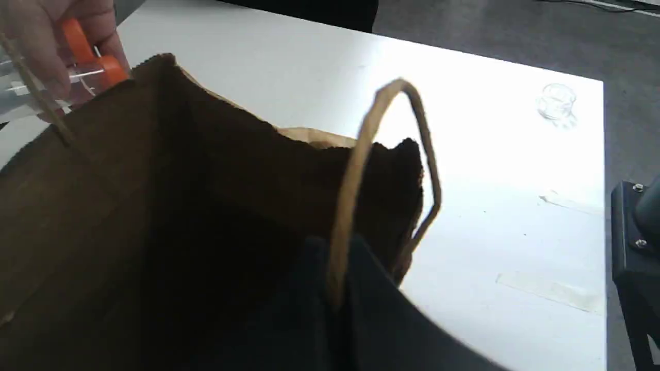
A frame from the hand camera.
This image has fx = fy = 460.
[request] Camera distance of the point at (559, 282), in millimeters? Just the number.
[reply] 452
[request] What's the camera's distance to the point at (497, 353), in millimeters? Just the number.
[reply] 409
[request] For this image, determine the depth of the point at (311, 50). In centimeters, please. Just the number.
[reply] 70.0
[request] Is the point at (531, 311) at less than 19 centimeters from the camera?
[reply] no
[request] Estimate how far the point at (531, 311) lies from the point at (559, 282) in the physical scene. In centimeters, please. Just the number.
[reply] 4.6
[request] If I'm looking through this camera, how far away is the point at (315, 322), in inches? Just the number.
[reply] 3.0
